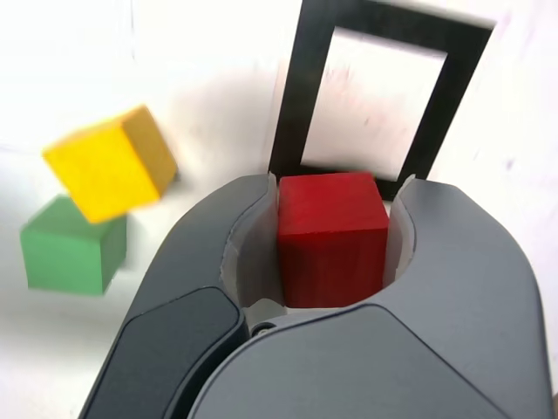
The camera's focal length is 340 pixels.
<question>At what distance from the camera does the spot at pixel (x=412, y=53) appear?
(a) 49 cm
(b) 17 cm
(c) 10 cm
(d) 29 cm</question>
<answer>b</answer>
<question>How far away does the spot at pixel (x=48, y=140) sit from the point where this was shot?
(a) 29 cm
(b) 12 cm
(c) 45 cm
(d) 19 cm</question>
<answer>d</answer>
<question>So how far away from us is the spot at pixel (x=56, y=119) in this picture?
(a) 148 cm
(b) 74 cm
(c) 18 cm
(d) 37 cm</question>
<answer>c</answer>
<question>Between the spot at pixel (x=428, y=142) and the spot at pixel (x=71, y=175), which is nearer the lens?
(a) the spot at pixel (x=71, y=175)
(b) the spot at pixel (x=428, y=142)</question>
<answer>a</answer>
